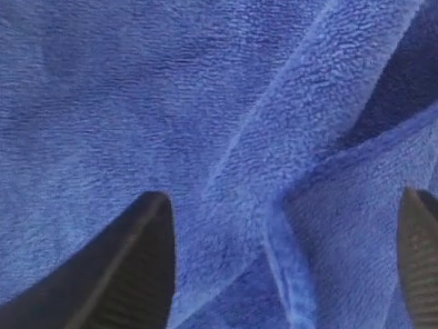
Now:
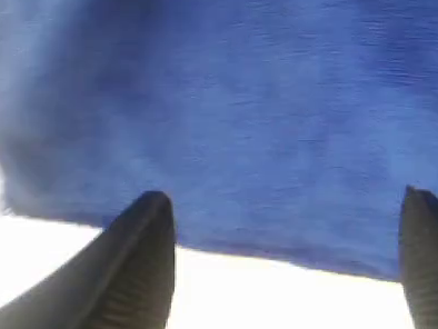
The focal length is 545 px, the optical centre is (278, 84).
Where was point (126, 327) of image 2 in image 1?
on the gripper
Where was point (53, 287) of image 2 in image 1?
on the gripper
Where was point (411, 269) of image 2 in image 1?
on the gripper
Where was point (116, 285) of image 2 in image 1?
on the gripper
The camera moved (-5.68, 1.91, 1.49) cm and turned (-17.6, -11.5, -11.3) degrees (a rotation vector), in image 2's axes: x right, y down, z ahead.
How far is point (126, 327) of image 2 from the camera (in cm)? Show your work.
Same point in image 1: it moves with the camera, so can't triangulate
Estimated depth: about 9.7 cm
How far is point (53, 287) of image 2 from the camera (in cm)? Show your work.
Same point in image 1: it moves with the camera, so can't triangulate
Estimated depth: about 8.0 cm
